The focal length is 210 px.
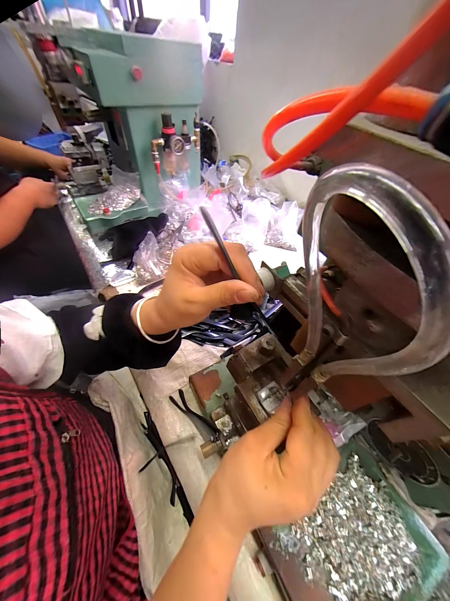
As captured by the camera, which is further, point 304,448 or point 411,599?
point 411,599

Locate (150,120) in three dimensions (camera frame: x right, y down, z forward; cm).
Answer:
(-21.5, -51.7, 60.9)

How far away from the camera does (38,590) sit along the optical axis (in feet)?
0.512

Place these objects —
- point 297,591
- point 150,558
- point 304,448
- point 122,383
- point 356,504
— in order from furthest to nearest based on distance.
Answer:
point 122,383, point 150,558, point 356,504, point 297,591, point 304,448

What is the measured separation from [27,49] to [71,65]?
12.1 cm

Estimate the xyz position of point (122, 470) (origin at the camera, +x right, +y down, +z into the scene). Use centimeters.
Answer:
(-16.1, 26.5, 33.1)

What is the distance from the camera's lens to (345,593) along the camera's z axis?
0.246 m

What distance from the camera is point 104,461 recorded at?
29.2cm

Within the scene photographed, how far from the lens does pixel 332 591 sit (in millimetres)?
248

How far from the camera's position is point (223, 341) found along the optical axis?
1.614ft

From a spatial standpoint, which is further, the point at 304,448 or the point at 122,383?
the point at 122,383

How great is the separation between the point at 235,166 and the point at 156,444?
4.032 feet

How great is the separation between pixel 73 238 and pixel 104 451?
0.687 metres

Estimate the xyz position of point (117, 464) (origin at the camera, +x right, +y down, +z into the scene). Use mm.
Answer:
(-162, 248, 319)

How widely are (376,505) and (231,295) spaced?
37.1 cm

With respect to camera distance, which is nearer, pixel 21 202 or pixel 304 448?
pixel 304 448

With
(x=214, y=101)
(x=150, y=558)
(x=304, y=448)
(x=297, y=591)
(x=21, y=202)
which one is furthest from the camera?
(x=214, y=101)

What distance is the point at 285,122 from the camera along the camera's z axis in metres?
0.112

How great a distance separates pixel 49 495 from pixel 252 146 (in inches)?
61.55

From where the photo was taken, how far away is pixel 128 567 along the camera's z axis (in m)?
0.292

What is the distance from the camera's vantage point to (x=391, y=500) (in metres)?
0.296

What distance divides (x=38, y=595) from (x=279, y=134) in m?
0.357

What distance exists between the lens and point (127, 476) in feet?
1.106
